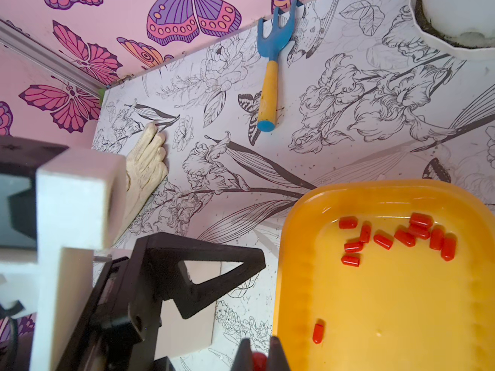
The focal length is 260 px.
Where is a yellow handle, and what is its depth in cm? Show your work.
Pixel: (269, 100)
Edges: (265, 131), (271, 60)
Size in the image = sqrt((271 - 265)**2 + (131 - 60)**2) = 71 px
Actual size ~ 10.5 cm
Depth = focal length * actual size / size in the image = 260 * 10.5 / 71 = 38.5 cm
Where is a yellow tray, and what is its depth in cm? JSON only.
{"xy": [412, 364], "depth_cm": 22.9}
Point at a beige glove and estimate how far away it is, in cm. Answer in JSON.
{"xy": [145, 166], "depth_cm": 50.3}
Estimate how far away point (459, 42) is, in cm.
25.7
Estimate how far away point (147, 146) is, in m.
0.518
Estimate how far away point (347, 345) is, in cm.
25.9
